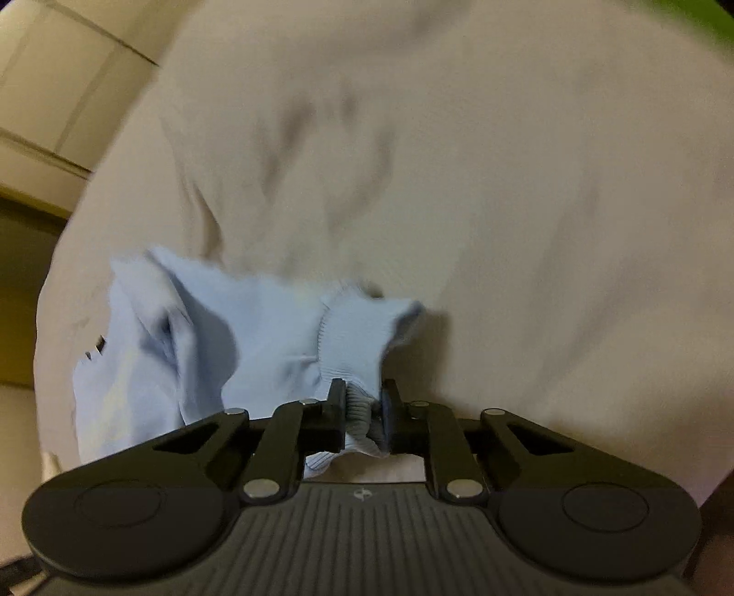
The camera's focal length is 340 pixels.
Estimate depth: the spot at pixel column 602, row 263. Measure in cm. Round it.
Close to 14 cm.

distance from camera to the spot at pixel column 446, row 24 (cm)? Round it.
20 cm.

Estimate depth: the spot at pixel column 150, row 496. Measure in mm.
Roughly 49 mm.

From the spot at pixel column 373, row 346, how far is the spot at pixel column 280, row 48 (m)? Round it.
It comes to 0.34 m.

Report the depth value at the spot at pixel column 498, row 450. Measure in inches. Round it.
3 in or so.

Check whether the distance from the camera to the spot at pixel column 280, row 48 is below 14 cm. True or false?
False.

